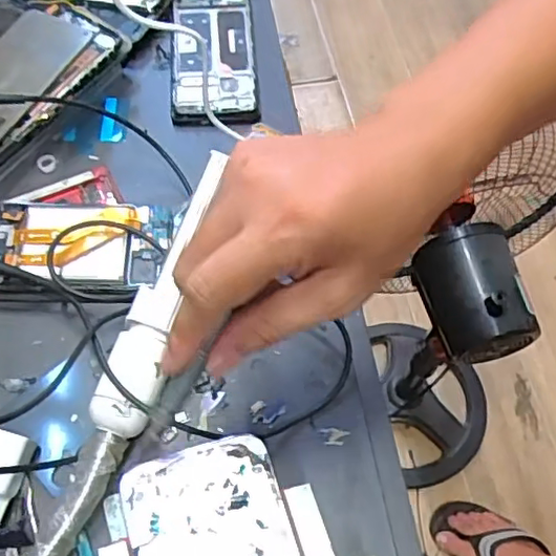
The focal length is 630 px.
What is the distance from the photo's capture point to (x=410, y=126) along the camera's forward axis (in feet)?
0.972

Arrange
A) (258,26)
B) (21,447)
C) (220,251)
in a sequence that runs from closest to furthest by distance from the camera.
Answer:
(220,251)
(21,447)
(258,26)

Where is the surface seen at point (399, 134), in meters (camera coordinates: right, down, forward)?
(0.055, -0.065, 0.292)

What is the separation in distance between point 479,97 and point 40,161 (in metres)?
0.340

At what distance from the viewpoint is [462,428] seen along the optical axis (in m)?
1.150

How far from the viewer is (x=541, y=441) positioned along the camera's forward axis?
1171 mm

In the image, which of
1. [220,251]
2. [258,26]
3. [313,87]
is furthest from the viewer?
[313,87]

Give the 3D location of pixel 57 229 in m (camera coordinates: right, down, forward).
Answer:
(-0.156, -0.034, 0.443)

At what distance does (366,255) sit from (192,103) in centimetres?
30.6

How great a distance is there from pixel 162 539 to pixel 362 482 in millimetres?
137

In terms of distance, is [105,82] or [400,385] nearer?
[105,82]

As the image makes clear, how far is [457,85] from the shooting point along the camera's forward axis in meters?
0.310

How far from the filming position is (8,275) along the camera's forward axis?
1.384 ft

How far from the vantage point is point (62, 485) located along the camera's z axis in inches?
14.41

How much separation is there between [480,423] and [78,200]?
0.936 m

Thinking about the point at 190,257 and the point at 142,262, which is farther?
the point at 142,262

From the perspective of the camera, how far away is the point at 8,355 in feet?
1.358

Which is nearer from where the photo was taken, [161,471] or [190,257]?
[190,257]

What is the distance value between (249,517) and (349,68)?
1.530 m

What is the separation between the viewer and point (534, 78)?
1.046ft

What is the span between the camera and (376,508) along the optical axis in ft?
1.224

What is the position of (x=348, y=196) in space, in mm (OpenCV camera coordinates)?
(29, -33, 260)

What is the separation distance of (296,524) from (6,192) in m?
0.329
